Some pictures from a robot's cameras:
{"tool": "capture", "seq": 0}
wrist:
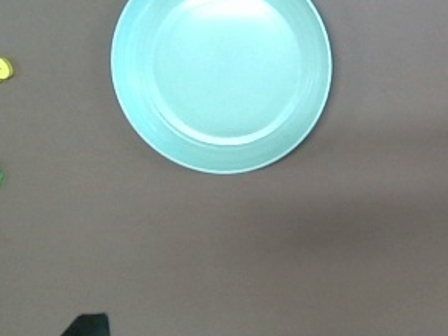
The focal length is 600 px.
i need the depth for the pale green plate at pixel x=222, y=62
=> 55.9 centimetres.
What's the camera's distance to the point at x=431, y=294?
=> 57.0 centimetres.
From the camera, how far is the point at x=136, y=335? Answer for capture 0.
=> 64.5 centimetres.
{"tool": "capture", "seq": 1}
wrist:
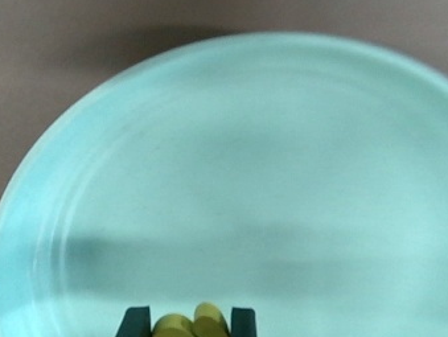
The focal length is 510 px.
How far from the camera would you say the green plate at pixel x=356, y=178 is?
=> 19.1 centimetres.
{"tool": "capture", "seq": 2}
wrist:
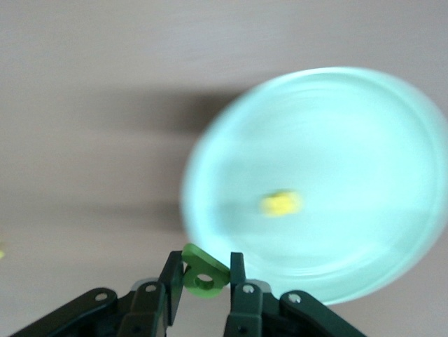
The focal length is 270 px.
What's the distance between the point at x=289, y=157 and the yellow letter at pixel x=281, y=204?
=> 3.9 centimetres.
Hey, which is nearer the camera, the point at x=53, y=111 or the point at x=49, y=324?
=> The point at x=49, y=324.
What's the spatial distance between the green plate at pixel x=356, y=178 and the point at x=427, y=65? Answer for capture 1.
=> 4.8 centimetres.
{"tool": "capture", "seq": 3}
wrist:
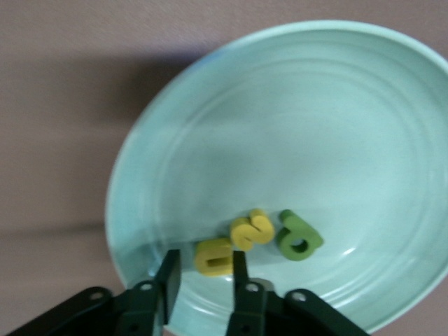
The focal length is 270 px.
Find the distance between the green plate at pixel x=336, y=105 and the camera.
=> 14.3 centimetres.
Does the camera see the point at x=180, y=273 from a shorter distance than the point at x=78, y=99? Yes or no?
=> No.
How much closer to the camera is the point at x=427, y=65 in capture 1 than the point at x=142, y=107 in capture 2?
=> 3.1 centimetres.
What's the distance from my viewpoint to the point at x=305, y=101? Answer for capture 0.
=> 54.3 centimetres.
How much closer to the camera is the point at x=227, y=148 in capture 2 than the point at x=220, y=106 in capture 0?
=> 35.9 centimetres.
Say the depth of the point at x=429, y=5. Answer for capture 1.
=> 17.0 centimetres.
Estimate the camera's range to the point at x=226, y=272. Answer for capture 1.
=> 20.4 centimetres.
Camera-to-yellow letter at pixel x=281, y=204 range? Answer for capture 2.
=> 22.5 centimetres.
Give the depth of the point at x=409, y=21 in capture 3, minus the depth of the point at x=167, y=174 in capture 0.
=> -46.6 centimetres.
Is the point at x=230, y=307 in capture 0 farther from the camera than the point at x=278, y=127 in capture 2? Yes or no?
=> Yes.
